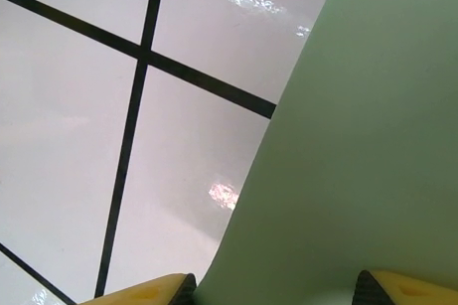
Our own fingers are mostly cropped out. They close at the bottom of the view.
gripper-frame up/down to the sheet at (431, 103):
1.8 inches up
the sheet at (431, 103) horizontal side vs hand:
right
